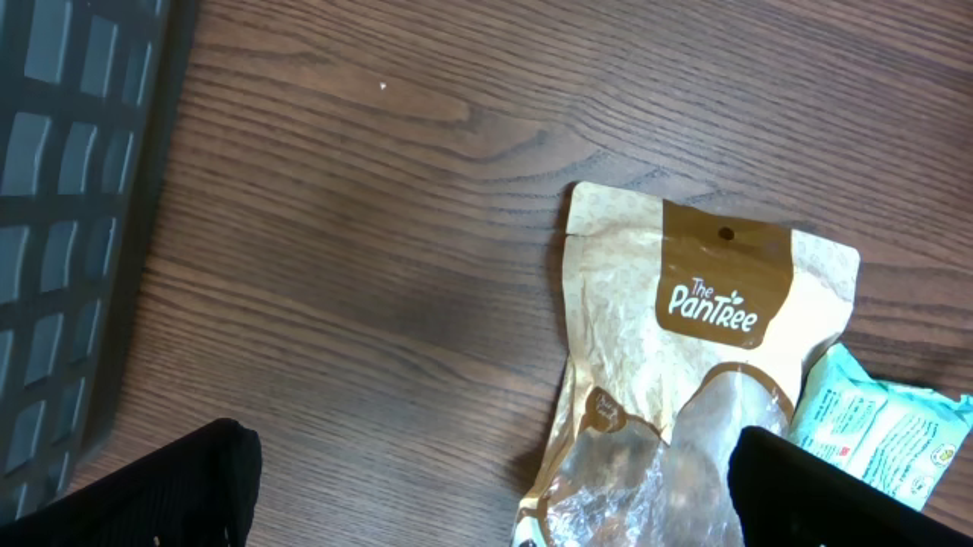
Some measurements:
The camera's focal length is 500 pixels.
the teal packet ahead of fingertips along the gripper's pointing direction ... 11 centimetres
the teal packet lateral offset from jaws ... 20 centimetres to the right
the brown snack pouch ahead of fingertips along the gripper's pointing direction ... 13 centimetres
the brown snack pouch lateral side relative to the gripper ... Right
